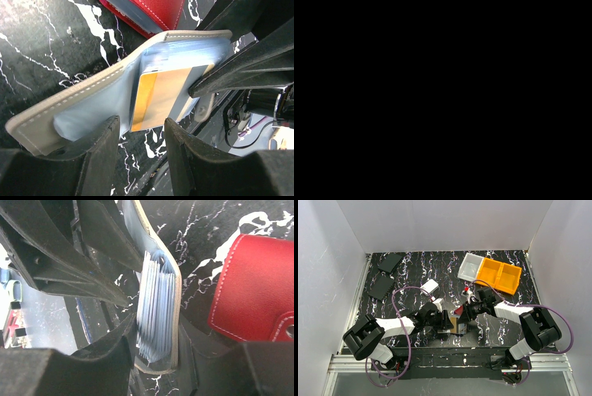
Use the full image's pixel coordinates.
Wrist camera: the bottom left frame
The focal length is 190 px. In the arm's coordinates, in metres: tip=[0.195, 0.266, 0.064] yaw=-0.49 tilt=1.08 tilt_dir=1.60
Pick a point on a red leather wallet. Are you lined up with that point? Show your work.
Red leather wallet: at (279, 286)
Going straight down, the gripper lands at: (192, 311)
Error right in the picture ≈ 0.081 m
Error up in the picture ≈ 0.023 m
Picture right, in the arm's axes = (cos(yaw), sin(yaw)) = (cos(-0.49), sin(-0.49)) = (0.882, -0.471)
Picture up, in the arm's axes = (-sin(yaw), cos(yaw)) = (0.471, 0.882)
Move = error right * picture right + error up * picture up = 0.081 * (0.882, -0.471) + 0.023 * (0.471, 0.882) = (0.082, -0.018) m
Target = tip + move = (0.195, 0.266) + (0.082, -0.018) = (0.277, 0.248) m
Length of the move = sqrt(0.082^2 + (-0.018)^2) = 0.084 m
Lined up (within 0.02 m)? 0.084 >= 0.02, so no
